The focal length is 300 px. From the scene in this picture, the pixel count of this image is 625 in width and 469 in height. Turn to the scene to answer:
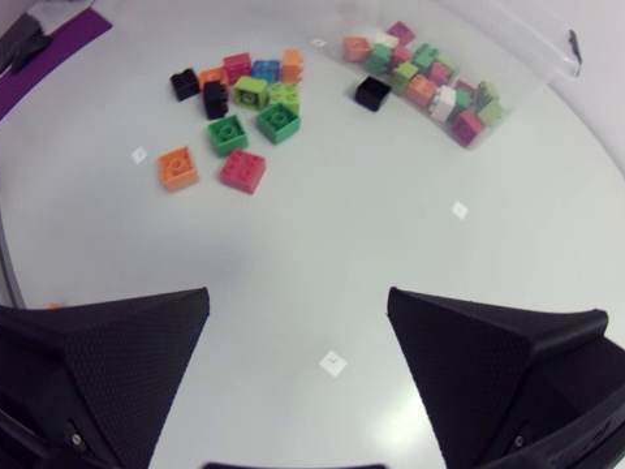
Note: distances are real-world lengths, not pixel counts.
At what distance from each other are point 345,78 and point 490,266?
27.6 centimetres

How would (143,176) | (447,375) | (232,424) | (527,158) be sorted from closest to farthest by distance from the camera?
(447,375) → (232,424) → (143,176) → (527,158)

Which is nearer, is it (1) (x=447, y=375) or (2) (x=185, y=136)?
(1) (x=447, y=375)

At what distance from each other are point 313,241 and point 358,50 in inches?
9.31

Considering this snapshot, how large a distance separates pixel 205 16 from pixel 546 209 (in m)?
0.59

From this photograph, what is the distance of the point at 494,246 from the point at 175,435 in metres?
0.35

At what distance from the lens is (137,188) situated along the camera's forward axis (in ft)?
0.85

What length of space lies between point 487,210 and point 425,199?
0.08 m

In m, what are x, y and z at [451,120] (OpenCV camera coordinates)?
(0.159, -0.128, 0.294)

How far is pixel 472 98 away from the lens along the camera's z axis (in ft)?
0.82

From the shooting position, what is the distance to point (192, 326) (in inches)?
3.53

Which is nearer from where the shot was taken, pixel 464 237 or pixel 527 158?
pixel 464 237

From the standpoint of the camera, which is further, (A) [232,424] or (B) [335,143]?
(B) [335,143]

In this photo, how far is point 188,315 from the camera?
3.44 inches

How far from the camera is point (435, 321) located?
0.07 m

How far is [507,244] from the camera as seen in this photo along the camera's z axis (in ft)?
0.90

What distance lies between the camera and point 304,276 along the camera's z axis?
0.810 feet

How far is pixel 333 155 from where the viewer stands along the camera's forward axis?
290 mm

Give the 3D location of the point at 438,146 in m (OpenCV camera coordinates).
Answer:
(0.145, -0.099, 0.308)

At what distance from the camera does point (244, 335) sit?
0.23m

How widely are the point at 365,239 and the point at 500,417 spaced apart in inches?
8.77

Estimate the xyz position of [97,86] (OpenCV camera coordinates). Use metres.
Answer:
(-0.315, -0.213, 0.308)

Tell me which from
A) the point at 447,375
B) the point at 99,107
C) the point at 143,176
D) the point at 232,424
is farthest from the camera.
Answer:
the point at 99,107
